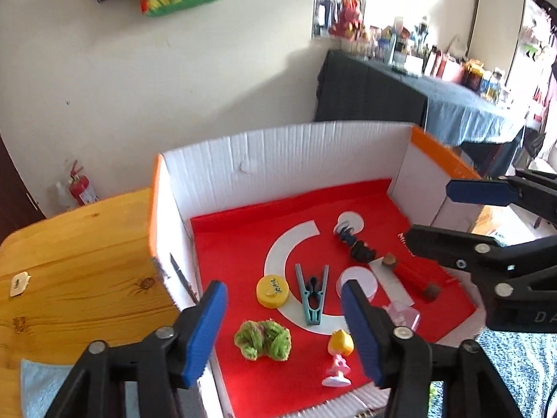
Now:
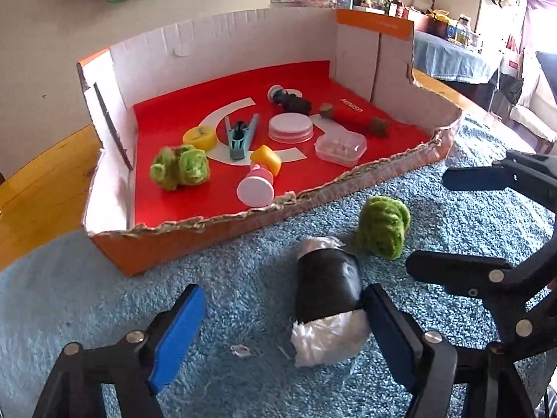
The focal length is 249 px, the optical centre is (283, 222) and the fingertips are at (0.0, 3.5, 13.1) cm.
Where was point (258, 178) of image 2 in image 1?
[342, 379]
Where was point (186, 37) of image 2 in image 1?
[255, 151]
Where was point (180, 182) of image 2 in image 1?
[266, 356]
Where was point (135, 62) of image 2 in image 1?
[195, 174]
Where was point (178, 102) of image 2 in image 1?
[239, 221]
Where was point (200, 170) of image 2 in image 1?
[288, 352]
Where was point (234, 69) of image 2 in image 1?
[298, 188]
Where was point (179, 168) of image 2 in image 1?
[271, 353]
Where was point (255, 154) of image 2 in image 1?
[334, 340]
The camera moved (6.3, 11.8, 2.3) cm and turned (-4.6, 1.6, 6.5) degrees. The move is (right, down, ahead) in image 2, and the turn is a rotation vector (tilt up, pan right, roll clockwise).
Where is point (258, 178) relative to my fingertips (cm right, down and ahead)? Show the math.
Same point in image 1: (342, 379)
Lens distortion: too large to triangulate
Depth by eye: about 13.3 cm
Right of the camera = (x - centre x) * depth / focal length = (258 - 283) * 13.3 / 249 = -1.3 cm
Down from the camera = (y - centre y) * depth / focal length = (178 - 222) * 13.3 / 249 = -2.4 cm
From the fingertips = (right, down, depth) - fingertips = (-1.3, -2.4, 13.3) - (0.0, 3.5, 13.1) = (-1.3, -5.9, 0.2) cm
Between the fingers? no
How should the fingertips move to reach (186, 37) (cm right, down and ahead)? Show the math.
Same point in image 1: (255, 151)
Lens distortion: too large to triangulate
Depth by eye: about 19.5 cm
Right of the camera: about -10.4 cm
Down from the camera: about -19.7 cm
From the fingertips = (right, down, depth) - fingertips = (-10.4, -19.7, 19.5) - (0.0, 3.5, 13.1) = (-10.4, -23.2, 6.4) cm
Between the fingers? no
